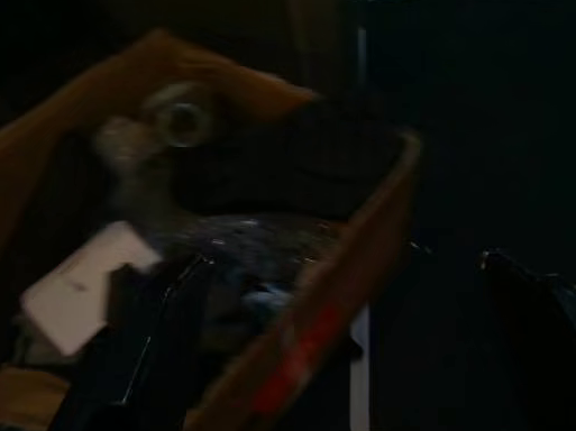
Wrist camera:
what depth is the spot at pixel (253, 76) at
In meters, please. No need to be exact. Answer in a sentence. From the viewpoint of this photo, the spot at pixel (253, 76) is 0.43 m away.
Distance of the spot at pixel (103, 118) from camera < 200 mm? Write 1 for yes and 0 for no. 0
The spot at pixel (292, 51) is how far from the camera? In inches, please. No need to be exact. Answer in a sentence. Seen from the camera, the spot at pixel (292, 51) lies at a depth of 23 in.
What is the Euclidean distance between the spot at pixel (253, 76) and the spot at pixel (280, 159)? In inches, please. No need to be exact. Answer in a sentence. The straight-line distance between the spot at pixel (253, 76) and the spot at pixel (280, 159) is 4 in.
